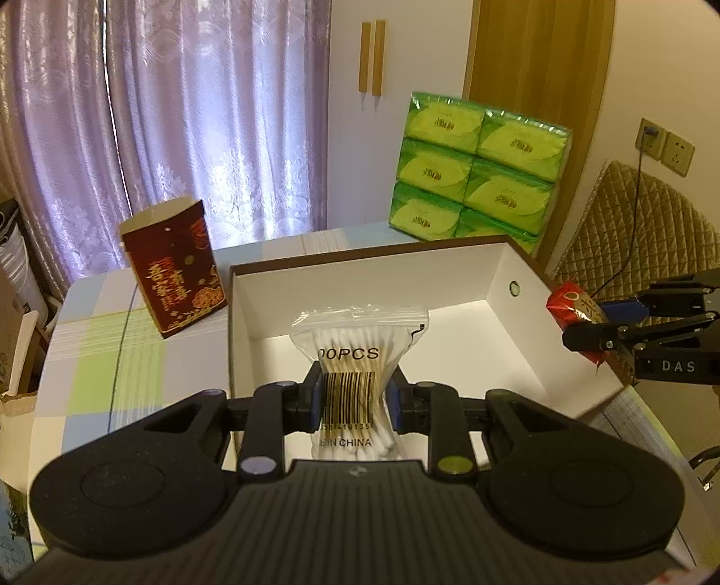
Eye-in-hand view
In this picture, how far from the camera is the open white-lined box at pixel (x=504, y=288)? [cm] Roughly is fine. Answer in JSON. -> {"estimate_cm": 43}
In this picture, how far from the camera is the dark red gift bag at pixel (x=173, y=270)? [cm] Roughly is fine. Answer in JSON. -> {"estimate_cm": 34}
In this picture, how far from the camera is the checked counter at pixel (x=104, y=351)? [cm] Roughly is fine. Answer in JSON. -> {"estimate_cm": 36}
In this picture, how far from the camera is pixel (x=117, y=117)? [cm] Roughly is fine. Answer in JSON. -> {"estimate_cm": 87}
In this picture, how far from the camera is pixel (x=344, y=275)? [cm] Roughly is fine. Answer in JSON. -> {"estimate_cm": 38}
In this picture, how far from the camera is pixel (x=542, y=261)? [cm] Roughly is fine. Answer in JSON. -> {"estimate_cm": 98}
